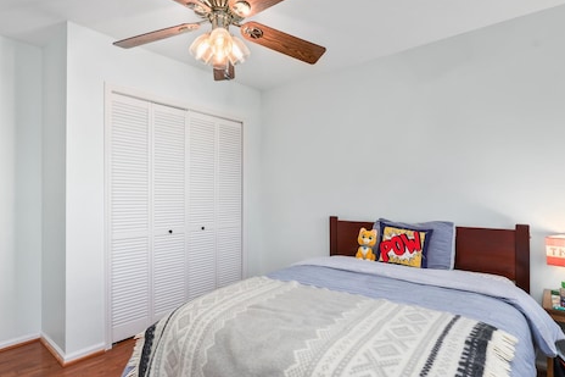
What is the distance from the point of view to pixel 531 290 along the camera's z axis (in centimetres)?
245

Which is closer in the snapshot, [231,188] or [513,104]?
[513,104]

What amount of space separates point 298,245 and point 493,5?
99.4 inches

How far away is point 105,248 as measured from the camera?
2.45 m

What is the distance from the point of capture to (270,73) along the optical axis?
11.1 feet

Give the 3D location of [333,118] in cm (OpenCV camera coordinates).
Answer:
(48, -69, 338)

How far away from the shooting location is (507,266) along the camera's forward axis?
2.46 m

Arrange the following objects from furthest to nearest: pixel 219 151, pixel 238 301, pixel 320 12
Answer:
pixel 219 151
pixel 320 12
pixel 238 301

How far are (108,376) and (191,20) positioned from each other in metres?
2.52

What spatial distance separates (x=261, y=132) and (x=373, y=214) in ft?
5.33

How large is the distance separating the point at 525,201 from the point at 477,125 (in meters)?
0.64

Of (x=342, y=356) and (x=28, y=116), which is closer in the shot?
(x=342, y=356)

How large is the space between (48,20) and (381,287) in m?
2.85

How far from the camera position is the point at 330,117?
3.39 m

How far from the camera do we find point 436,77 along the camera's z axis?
284 cm

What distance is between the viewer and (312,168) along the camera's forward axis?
11.5 ft

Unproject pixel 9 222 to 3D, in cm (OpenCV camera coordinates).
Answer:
(-216, 27, 242)

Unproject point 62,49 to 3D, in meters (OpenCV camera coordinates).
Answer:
(-1.62, -1.02, 2.30)

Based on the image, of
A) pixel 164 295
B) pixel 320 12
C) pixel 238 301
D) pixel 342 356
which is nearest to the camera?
pixel 342 356

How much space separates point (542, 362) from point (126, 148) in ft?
11.1

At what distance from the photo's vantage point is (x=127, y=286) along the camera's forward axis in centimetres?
261

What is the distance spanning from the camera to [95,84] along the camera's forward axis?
7.85 feet

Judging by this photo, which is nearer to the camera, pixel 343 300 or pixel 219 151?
pixel 343 300
